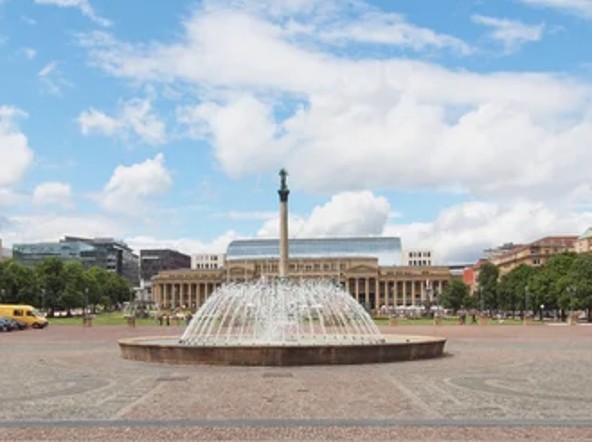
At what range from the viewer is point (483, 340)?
135 ft

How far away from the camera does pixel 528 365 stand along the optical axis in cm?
2352

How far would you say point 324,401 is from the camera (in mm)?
14903

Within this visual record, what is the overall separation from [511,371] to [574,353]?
30.9ft

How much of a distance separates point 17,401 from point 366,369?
35.1ft

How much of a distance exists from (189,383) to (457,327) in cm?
5329

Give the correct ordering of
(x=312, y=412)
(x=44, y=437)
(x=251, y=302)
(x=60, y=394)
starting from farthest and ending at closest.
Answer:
(x=251, y=302) → (x=60, y=394) → (x=312, y=412) → (x=44, y=437)

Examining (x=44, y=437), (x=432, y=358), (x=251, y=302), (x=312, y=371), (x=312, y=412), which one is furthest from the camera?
(x=251, y=302)

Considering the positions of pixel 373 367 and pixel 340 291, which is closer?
pixel 373 367

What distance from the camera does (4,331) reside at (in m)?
60.3

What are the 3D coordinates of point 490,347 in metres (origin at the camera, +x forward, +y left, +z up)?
(33.79, -9.12, -6.01)

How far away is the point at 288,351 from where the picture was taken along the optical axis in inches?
907

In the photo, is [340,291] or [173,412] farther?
[340,291]

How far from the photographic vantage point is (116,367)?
75.6ft

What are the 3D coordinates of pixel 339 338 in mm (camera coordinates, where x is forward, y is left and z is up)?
(32931, -1979, -5466)

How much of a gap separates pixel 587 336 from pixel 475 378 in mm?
29975

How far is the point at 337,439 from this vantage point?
35.5 feet

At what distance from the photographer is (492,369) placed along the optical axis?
22312 mm

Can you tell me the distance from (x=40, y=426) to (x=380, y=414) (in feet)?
19.9

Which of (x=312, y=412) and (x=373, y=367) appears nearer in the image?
(x=312, y=412)

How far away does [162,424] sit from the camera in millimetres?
12067

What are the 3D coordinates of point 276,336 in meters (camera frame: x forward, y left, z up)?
(33.04, 0.93, -5.41)

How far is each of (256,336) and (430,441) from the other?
2265 cm
